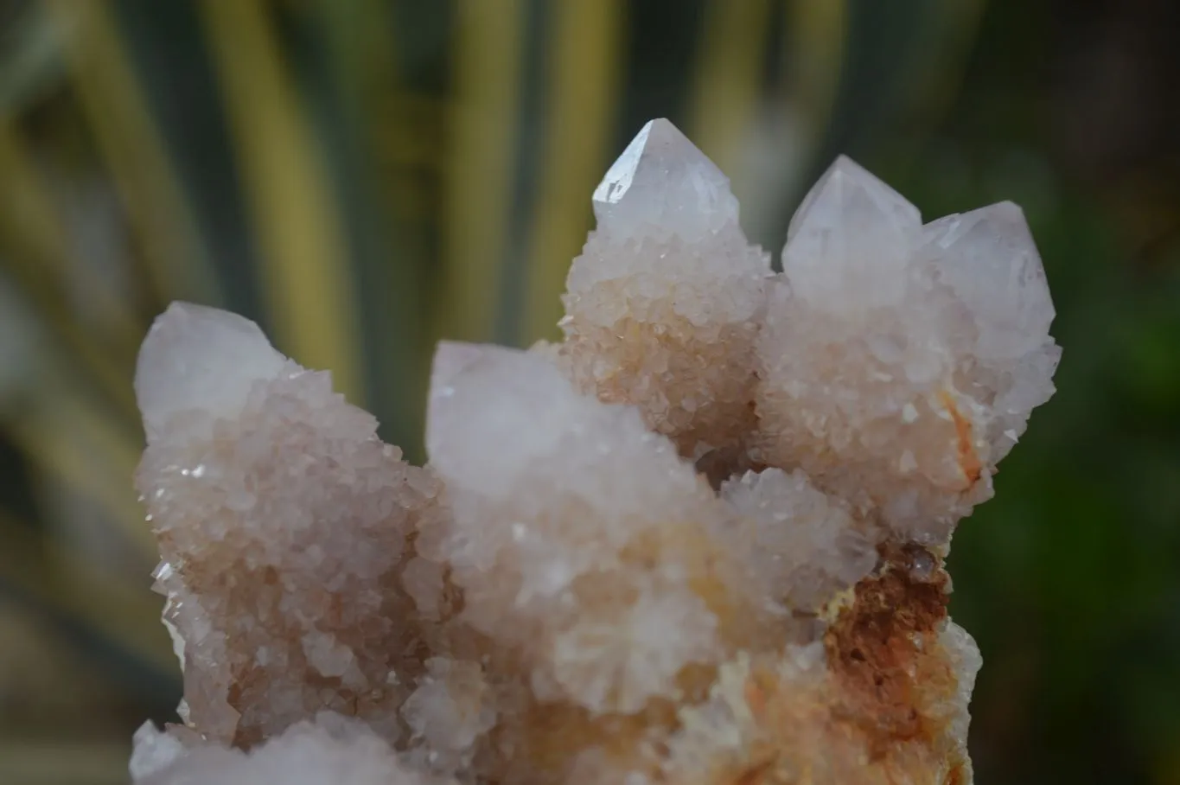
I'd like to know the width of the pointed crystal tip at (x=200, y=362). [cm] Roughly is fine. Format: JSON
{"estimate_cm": 1}
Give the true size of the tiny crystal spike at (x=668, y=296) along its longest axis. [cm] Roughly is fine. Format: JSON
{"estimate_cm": 3}
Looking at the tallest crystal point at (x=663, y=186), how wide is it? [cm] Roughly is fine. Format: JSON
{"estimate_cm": 1}
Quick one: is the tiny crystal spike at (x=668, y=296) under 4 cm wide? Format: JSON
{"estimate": true}
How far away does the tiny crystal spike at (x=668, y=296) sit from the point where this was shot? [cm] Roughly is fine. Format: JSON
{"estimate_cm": 15}
